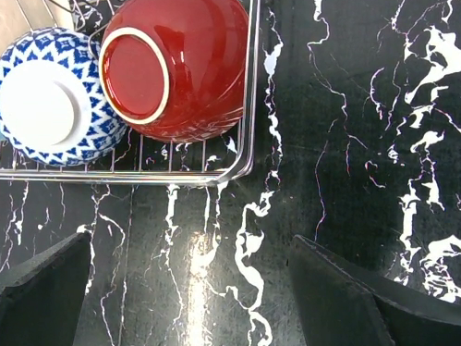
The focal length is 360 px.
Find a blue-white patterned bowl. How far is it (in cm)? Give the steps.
Position in the image: (53, 112)
Edges: (29, 33), (74, 164)
Size in pixels = sqrt((74 - 29)^2 + (164 - 33)^2) = 139 px
Physical size ≈ 10.4 cm
Depth = focal length * physical size / size in pixels = 360 * 10.4 / 139 = 26.9 cm
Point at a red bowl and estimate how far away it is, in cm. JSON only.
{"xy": [174, 45], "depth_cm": 21.2}
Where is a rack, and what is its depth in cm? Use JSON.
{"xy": [141, 160], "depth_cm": 34.8}
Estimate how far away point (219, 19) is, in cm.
21.9
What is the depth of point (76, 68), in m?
0.264
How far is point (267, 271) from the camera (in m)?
0.296
